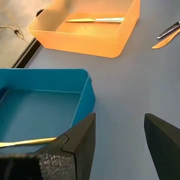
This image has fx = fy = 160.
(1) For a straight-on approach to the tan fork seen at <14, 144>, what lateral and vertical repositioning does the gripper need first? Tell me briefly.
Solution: Move the gripper 18.3 cm left and 14.2 cm down.
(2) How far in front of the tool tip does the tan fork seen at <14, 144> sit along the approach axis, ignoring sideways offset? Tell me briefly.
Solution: Still 15.4 cm.
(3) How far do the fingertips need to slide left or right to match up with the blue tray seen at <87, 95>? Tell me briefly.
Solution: That's 4.2 cm left.
